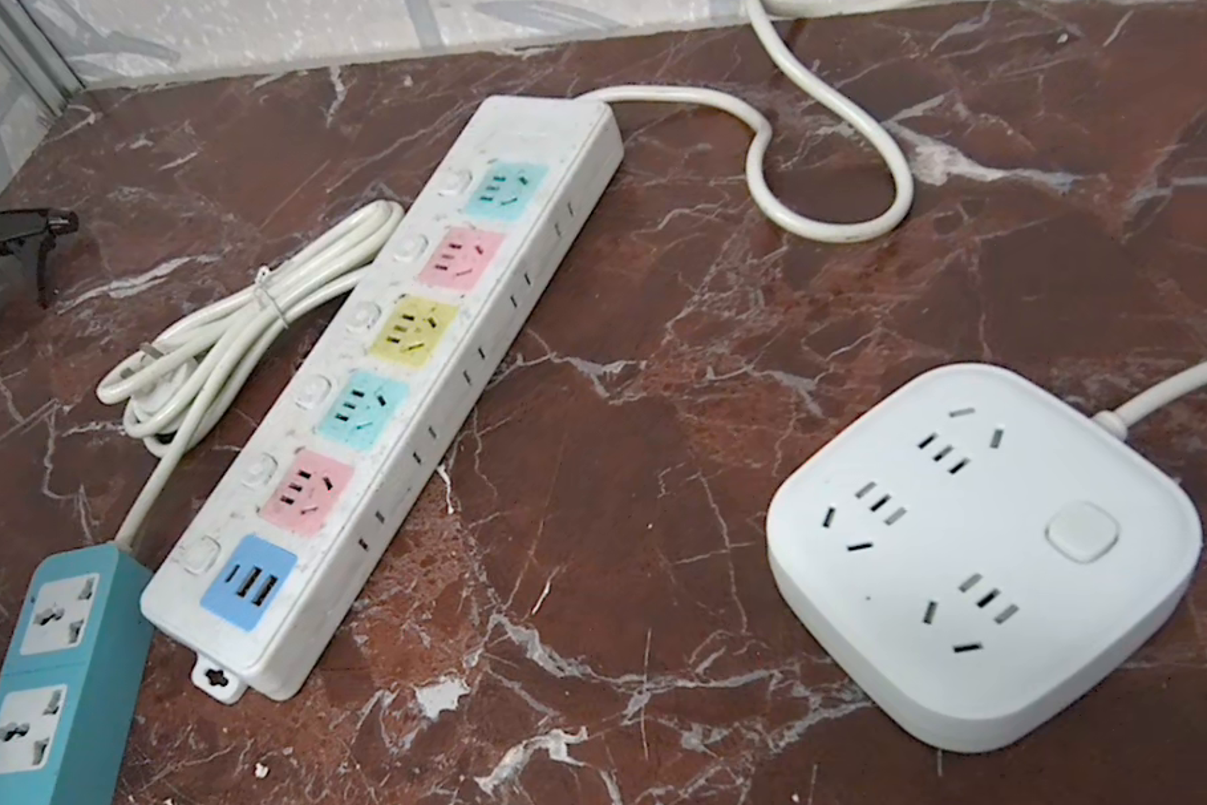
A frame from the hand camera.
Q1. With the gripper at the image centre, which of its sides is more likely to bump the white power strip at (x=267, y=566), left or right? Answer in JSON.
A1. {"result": "left"}

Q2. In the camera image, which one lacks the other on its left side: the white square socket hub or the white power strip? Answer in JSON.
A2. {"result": "the white power strip"}

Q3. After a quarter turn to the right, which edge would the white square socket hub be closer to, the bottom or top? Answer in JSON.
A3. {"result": "bottom"}

